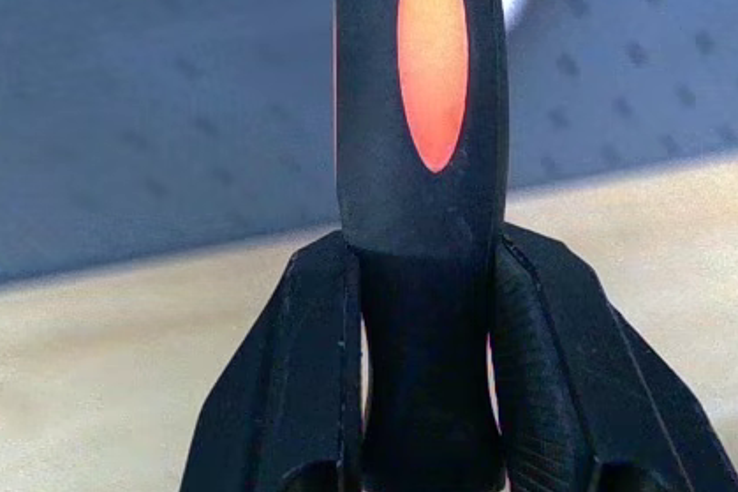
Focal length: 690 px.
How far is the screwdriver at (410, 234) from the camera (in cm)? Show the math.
Actual size ≈ 1.9 cm
Opposite edges: (345, 236), (496, 232)
Size in the image = √((496 - 345)² + (236 - 232)²) = 151 px
Depth = focal length · actual size / size in the image = 690 · 1.9 / 151 = 8.7 cm
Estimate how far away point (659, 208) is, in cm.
26.5
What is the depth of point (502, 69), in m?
0.092
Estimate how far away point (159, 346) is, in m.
0.249
